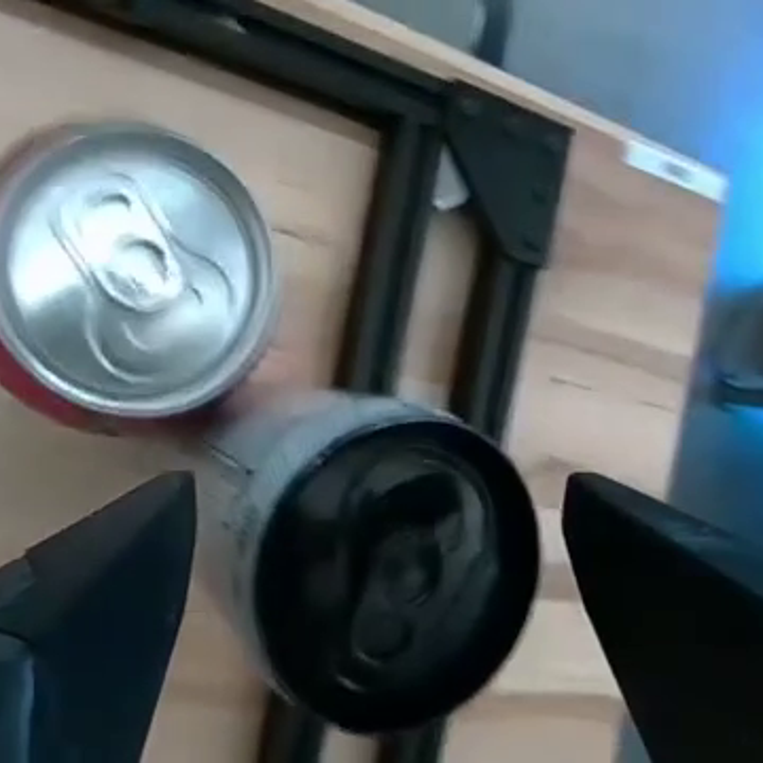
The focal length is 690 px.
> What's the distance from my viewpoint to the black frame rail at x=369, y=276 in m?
0.269 metres.
